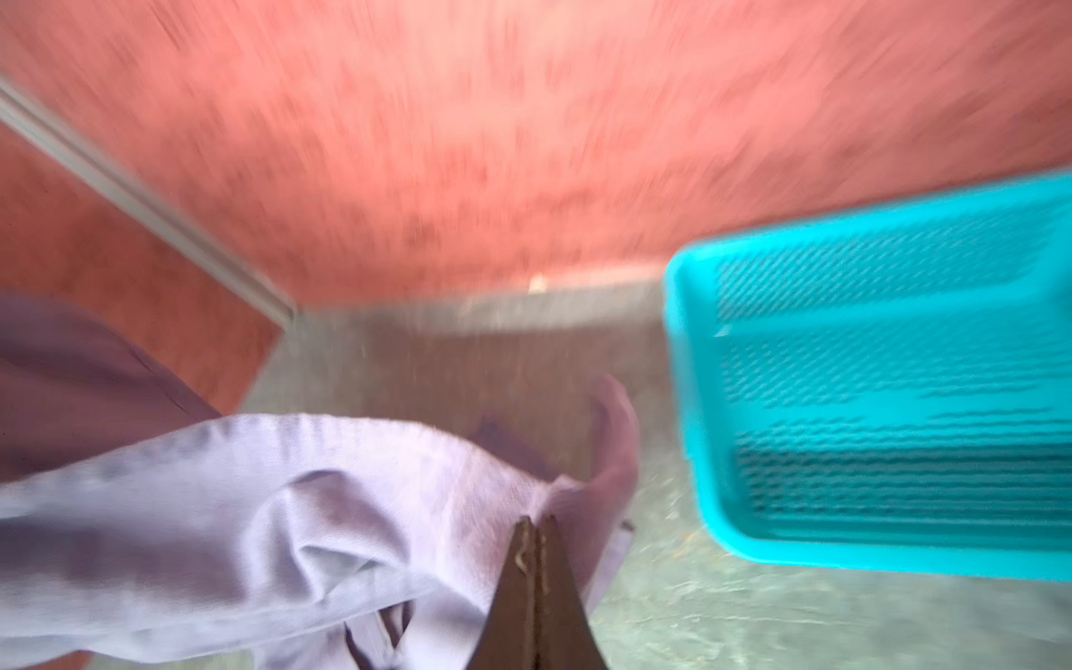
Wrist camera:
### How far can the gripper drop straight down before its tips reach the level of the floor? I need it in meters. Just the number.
0.315

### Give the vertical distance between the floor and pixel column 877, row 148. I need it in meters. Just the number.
0.116

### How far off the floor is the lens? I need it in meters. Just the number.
0.415

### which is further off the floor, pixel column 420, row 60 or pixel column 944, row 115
pixel column 420, row 60

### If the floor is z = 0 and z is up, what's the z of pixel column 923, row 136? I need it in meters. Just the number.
0.120

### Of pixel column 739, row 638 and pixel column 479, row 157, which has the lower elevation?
pixel column 739, row 638

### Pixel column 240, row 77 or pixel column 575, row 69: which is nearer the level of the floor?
pixel column 575, row 69

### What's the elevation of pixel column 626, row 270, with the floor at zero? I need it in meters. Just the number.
0.000

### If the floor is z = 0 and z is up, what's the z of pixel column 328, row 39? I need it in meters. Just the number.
0.357

